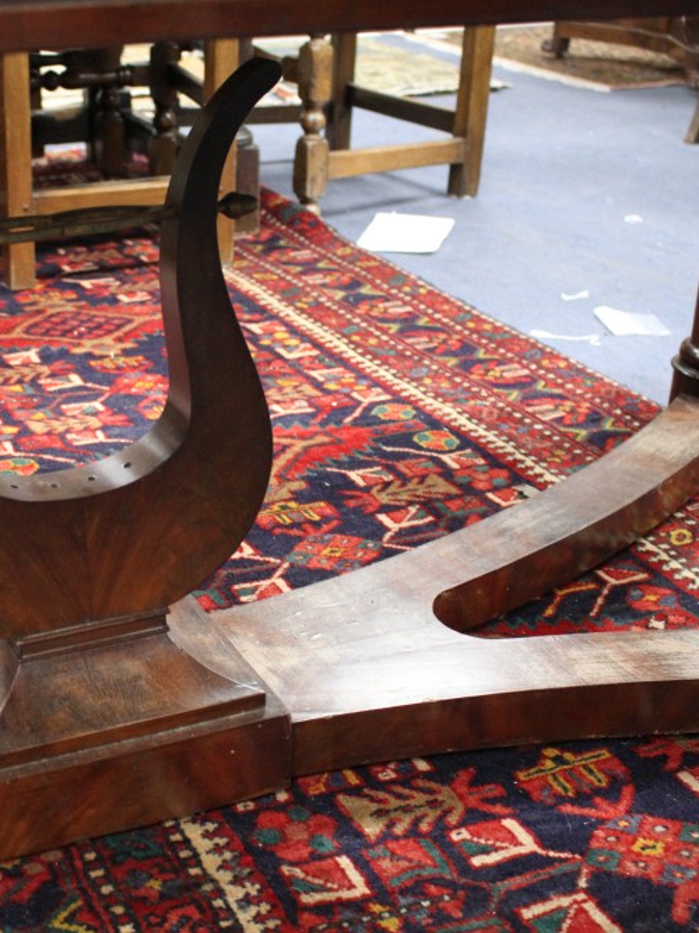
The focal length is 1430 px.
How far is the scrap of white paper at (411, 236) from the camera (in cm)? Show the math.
Edge pixels: (363, 231), (448, 236)
True span: about 18.8 cm
Span in the image = sqrt((448 - 363)^2 + (236 - 231)^2) = 85 px
Distance from the camera = focal length * true span / span in the image = 1430 * 18.8 / 85 = 316.3 cm
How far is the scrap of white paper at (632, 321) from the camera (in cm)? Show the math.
Edge pixels: (594, 316), (669, 330)
True span: about 13.5 cm
Span in the image = sqrt((669 - 594)^2 + (330 - 316)^2) = 76 px
Distance from the camera = focal length * true span / span in the image = 1430 * 13.5 / 76 = 254.0 cm
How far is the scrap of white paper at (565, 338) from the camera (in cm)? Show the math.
Edge pixels: (529, 335), (601, 340)
True span: about 12.7 cm
Span in the image = sqrt((601 - 529)^2 + (340 - 335)^2) = 72 px
Distance from the camera = focal length * true span / span in the image = 1430 * 12.7 / 72 = 252.2 cm
